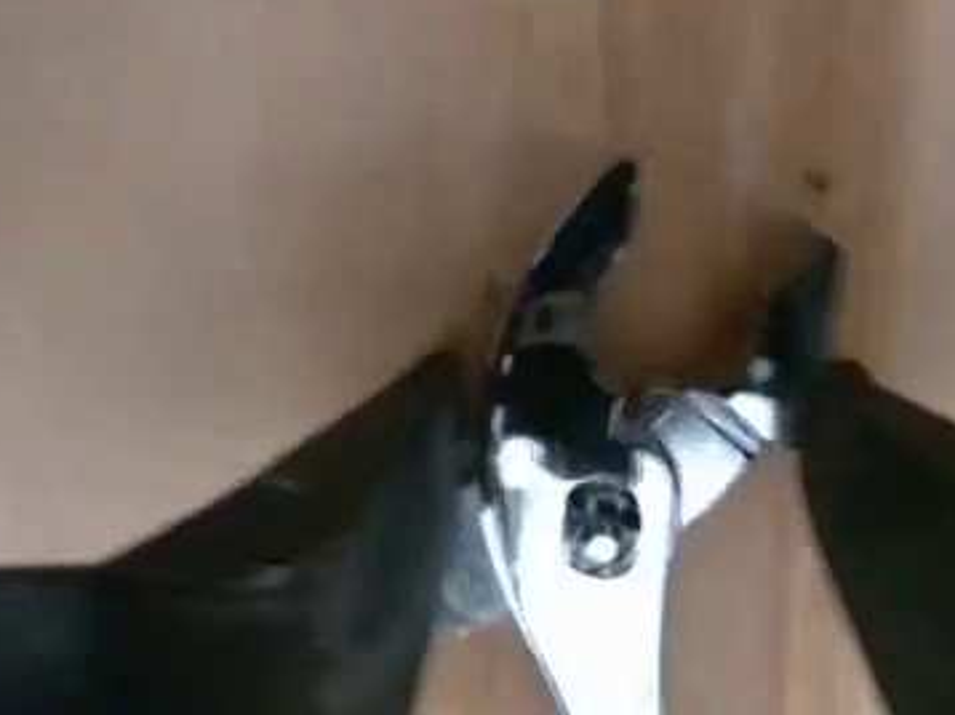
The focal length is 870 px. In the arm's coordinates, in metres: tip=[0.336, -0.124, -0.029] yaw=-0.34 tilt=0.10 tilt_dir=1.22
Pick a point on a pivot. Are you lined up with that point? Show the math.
Pivot: pixel (609, 518)
Going straight down, the gripper lands at: (641, 397)
Error right in the image ≈ -0.005 m
Error up in the image ≈ -0.010 m
Image right, in the arm's axes = (cos(yaw), sin(yaw)) = (cos(-0.34), sin(-0.34)) = (0.943, -0.333)
Image up, in the arm's axes = (-sin(yaw), cos(yaw)) = (0.333, 0.943)
Move = error right * image right + error up * image up = -0.005 * (0.943, -0.333) + (-0.010) * (0.333, 0.943) = (-0.008, -0.008) m
Target = tip + move = (0.336, -0.124) + (-0.008, -0.008) = (0.328, -0.132) m
Length of the move = sqrt((-0.008)^2 + (-0.008)^2) = 0.011 m
Lined up (within 0.02 m)? 0.011 < 0.02, so yes
